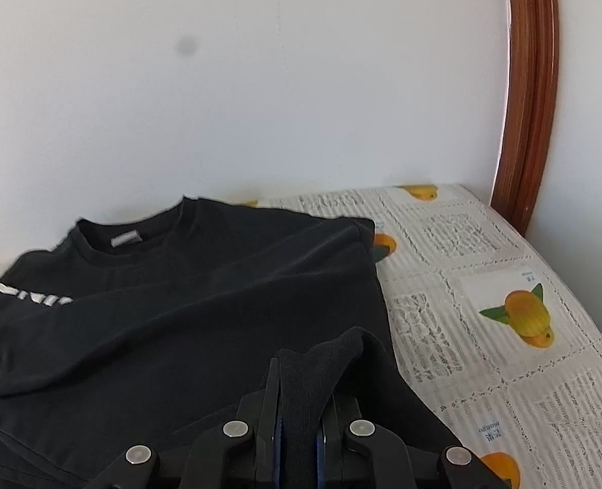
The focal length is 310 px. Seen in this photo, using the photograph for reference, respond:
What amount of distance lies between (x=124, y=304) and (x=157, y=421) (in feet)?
0.408

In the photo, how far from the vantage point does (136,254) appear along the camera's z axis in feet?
1.034

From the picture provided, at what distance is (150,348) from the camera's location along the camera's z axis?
193 mm

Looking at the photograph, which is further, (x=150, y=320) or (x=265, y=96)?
(x=265, y=96)

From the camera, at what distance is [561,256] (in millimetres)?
354

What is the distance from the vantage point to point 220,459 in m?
0.058

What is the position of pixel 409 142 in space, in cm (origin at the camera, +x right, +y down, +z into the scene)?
(14.5, -14.2, 39.6)

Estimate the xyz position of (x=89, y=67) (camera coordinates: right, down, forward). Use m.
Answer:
(-0.247, -0.224, 0.272)

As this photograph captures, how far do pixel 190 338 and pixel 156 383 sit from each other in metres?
0.039

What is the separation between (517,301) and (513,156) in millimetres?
273

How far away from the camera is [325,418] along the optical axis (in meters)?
0.080

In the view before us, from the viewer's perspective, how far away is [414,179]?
42.9 cm

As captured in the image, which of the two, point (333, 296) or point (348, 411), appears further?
point (333, 296)

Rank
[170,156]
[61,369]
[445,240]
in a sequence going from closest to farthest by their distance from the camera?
[61,369] < [445,240] < [170,156]

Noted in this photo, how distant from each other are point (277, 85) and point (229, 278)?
9.13 inches

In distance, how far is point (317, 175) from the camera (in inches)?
16.01

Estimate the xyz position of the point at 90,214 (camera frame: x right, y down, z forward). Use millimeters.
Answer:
(-294, -53, 373)

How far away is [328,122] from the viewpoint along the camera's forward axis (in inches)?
14.60

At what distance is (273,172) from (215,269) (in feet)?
0.561

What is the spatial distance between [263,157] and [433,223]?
0.714ft

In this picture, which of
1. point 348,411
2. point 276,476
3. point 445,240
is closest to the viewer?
point 276,476

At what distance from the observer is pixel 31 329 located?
0.214 metres

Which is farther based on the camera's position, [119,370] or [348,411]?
[119,370]
